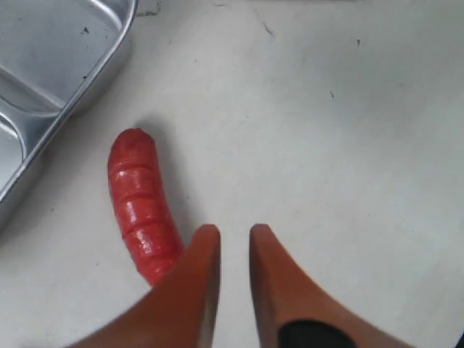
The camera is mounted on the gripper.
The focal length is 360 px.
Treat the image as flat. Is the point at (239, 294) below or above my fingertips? below
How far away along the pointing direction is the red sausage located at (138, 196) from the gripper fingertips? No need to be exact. 7 cm
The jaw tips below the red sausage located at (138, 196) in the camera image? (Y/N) Y
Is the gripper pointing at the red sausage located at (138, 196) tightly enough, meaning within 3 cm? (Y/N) N
